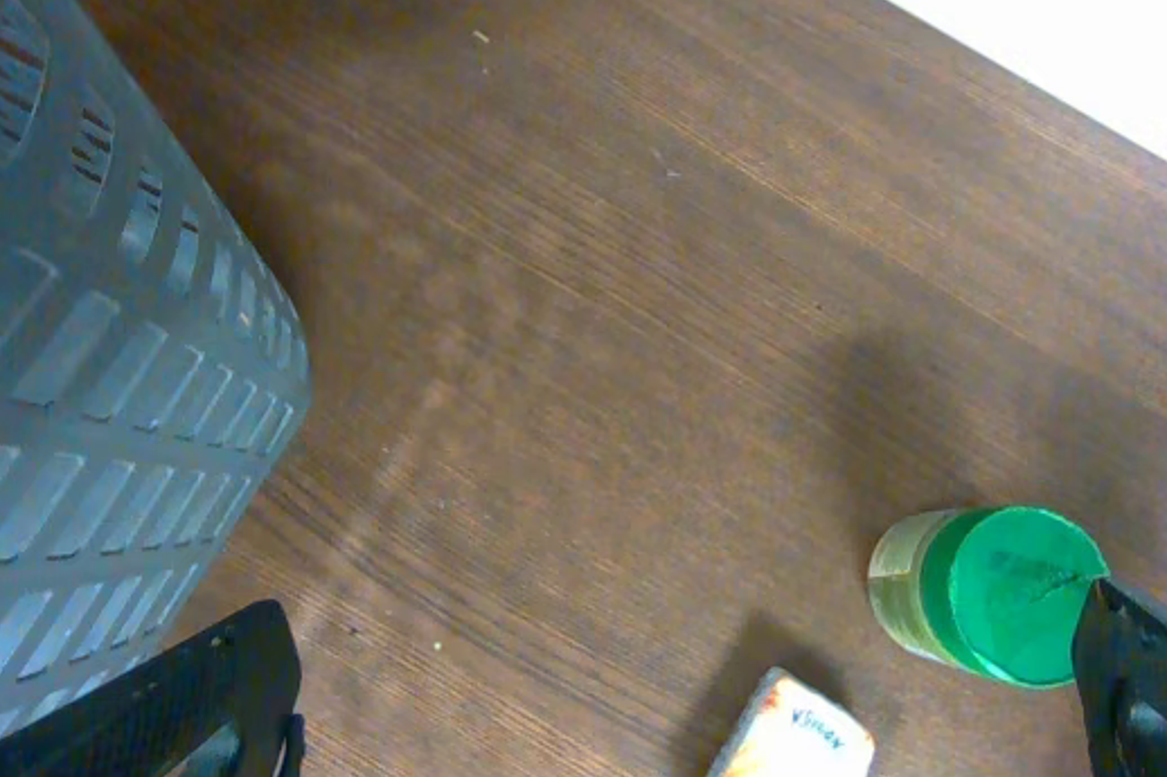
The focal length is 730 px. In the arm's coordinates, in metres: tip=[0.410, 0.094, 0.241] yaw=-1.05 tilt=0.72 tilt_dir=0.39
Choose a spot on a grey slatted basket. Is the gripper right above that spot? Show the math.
Grey slatted basket: pixel (129, 381)
Spot straight below the gripper: (604, 591)
Offset right in the picture ≈ -0.127 m
Offset up in the picture ≈ 0.054 m
Picture right, in the arm's axes = (cos(yaw), sin(yaw)) = (cos(-1.05), sin(-1.05)) = (0.498, -0.867)
Picture up, in the arm's axes = (-sin(yaw), cos(yaw)) = (0.867, 0.498)
Move = offset right × picture right + offset up × picture up = -0.127 × (0.498, -0.867) + 0.054 × (0.867, 0.498) = (-0.016, 0.137) m
Goal = tip + move = (0.410, 0.094) + (-0.016, 0.137) = (0.394, 0.231) m
Length of the move = √((-0.016)² + 0.137²) = 0.138 m
Lined up (within 0.02 m)? 0.138 ≥ 0.02, so no
